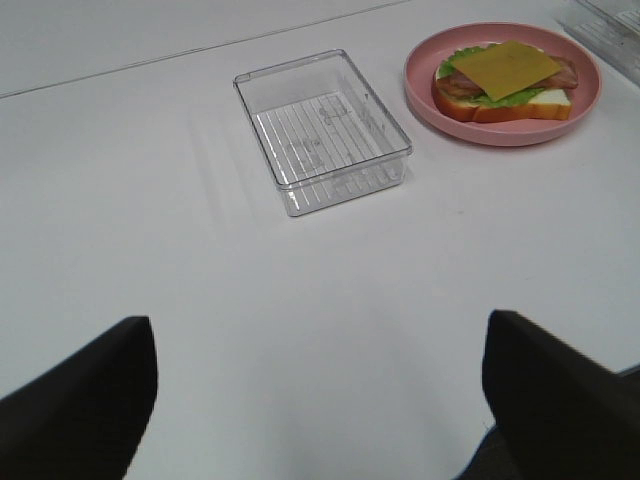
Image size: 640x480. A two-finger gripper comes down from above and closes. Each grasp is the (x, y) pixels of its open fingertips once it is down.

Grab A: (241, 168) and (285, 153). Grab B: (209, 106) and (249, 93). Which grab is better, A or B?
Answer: A

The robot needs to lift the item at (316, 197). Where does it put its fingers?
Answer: [[344, 113], [387, 100]]

